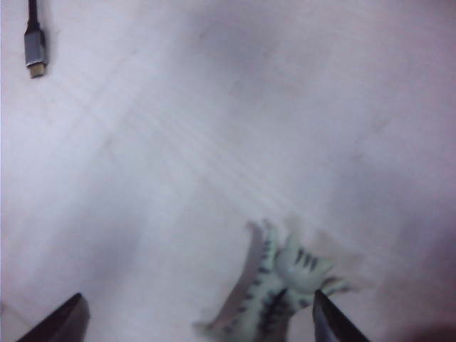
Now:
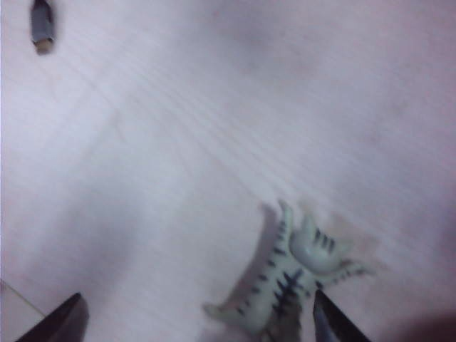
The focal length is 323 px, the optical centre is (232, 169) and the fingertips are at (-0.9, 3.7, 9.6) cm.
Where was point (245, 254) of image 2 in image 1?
[233, 272]
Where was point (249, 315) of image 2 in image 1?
[237, 333]
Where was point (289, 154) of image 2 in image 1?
[274, 173]
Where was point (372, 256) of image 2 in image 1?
[355, 273]
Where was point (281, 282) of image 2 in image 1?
[267, 301]
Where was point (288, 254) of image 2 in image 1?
[273, 272]
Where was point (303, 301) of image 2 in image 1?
[288, 319]
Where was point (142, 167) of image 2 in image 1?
[134, 187]
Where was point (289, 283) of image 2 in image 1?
[274, 302]
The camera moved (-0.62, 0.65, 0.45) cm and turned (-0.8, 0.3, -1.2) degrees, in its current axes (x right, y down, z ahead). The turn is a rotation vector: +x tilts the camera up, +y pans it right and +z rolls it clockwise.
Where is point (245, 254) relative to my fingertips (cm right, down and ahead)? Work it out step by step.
Match in image 1: (233, 272)
Lens distortion: small
Without the rotation = (233, 272) rotated by (0.8, -0.3, 1.2) degrees = (229, 267)
Disparity in x = 229 - 245 = -16 px
Pixels from centre = 229 - 232 = -3 px
Depth = (focal length × move right - pixels from centre × move ahead) / disparity = (323 × (-0.62) - (-3) × 0.45) / (-16) = (-200.26 - (-1.35)) / (-16) = -198.91 / (-16) = 12.4 cm
Right of the camera = (x - centre x) × depth / focal length = (245 - 232) × 12.4 / 323 = 0.5 cm
Down from the camera = (y - centre y) × depth / focal length = (254 - 169) × 12.4 / 323 = 3.3 cm
From the fingertips = (right, down, depth) - fingertips = (0.5, 3.3, 12.4) - (-0.9, 3.7, 9.6) = (1.4, -0.4, 2.8) cm
Would the fingertips close on that exact spot? no
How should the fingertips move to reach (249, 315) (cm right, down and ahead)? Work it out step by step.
Match in image 1: (237, 333)
Lens distortion: small
Without the rotation = (237, 333) rotated by (0.8, -0.3, 1.2) degrees = (232, 327)
Disparity in x = 232 - 249 = -17 px
Pixels from centre = 232 - 232 = 0 px
Depth = (focal length × move right - pixels from centre × move ahead) / disparity = (323 × (-0.62) - 0 × 0.45) / (-17) = (-200.26 - 0) / (-17) = -200.26 / (-17) = 11.8 cm
Right of the camera = (x - centre x) × depth / focal length = (249 - 232) × 11.8 / 323 = 0.6 cm
Down from the camera = (y - centre y) × depth / focal length = (315 - 169) × 11.8 / 323 = 5.3 cm
From the fingertips = (right, down, depth) - fingertips = (0.6, 5.3, 11.8) - (-0.9, 3.7, 9.6) = (1.5, 1.6, 2.2) cm
Would the fingertips close on that exact spot? no
